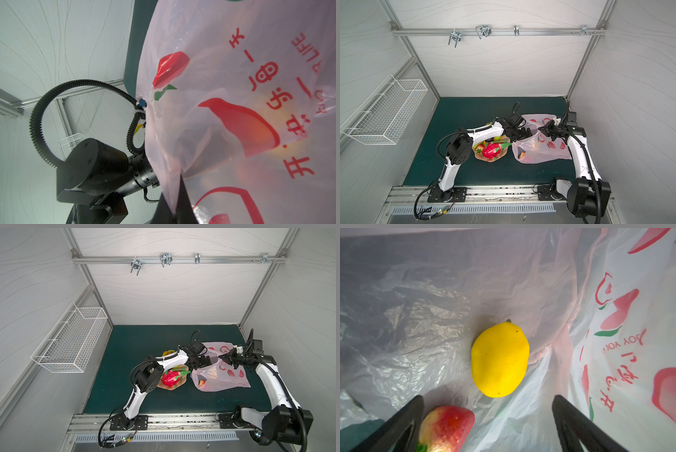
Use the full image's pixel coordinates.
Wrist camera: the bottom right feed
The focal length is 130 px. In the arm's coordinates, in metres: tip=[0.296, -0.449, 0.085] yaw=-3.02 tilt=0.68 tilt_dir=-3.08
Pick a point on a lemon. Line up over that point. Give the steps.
Lemon: at (500, 359)
Going straight down, the gripper lands at: (447, 354)
Gap right in the picture ≈ 0.036 m
Gap up in the picture ≈ 0.002 m
Picture right, in the arm's axes = (cos(yaw), sin(yaw)) = (cos(-3.02), sin(-3.02)) = (-0.993, -0.121)
Picture up, in the arm's axes = (-sin(yaw), cos(yaw)) = (0.121, -0.993)
Move = gap right × picture right + gap up × picture up = 0.036 × (-0.993, -0.121) + 0.002 × (0.121, -0.993) = (-0.036, -0.006) m
New position = tip + move = (0.296, -0.449) + (-0.036, -0.006) = (0.260, -0.455) m
Length of the move = √((-0.036)² + (-0.006)²) = 0.036 m
Lined up before the move (within 0.02 m)? 0.036 ≥ 0.02, so no
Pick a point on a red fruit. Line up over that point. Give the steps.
Red fruit: at (445, 428)
Going straight down, the gripper lands at: (447, 354)
Gap right in the picture ≈ -0.025 m
Gap up in the picture ≈ -0.054 m
Picture right, in the arm's axes = (cos(yaw), sin(yaw)) = (cos(-3.02), sin(-3.02)) = (-0.993, -0.121)
Picture up, in the arm's axes = (-sin(yaw), cos(yaw)) = (0.121, -0.993)
Move = gap right × picture right + gap up × picture up = -0.025 × (-0.993, -0.121) + (-0.054) × (0.121, -0.993) = (0.018, 0.057) m
New position = tip + move = (0.296, -0.449) + (0.018, 0.057) = (0.314, -0.392) m
Length of the move = √(0.018² + 0.057²) = 0.060 m
Lined up before the move (within 0.02 m)? 0.060 ≥ 0.02, so no
